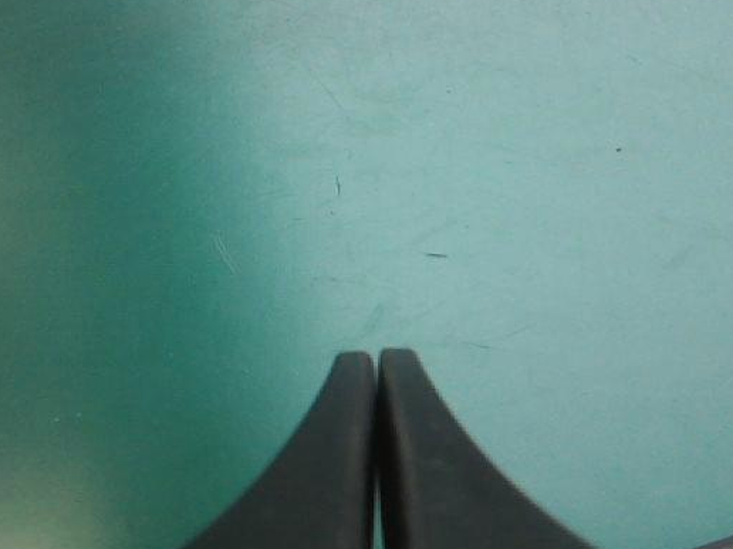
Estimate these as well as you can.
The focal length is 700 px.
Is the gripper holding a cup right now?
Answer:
No, it isn't holding a cup.
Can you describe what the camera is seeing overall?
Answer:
The view looks onto a mostly bare teal-green surface with scattered scratches and small dark marks. Two dark gripper fingers reach in from the bottom, close together. The left side looks darker and greener, while the right side is paler, and a bit of something dark shows at the bottom right corner.
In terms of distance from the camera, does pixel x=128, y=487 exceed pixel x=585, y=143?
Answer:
no
